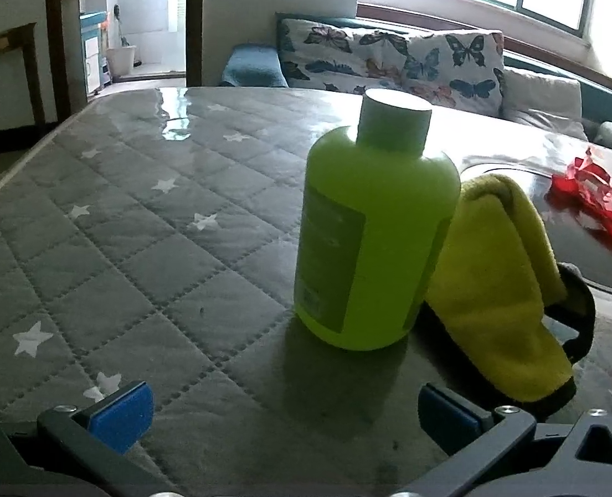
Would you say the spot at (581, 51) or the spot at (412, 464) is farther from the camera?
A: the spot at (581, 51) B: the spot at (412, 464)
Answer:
A
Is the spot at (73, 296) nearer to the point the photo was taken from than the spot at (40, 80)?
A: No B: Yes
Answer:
B
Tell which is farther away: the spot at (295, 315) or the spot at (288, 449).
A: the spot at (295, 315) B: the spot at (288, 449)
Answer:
A
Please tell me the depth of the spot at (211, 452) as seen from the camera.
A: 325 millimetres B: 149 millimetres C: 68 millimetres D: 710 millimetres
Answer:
B
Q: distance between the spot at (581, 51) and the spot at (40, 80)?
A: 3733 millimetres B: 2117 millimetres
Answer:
A
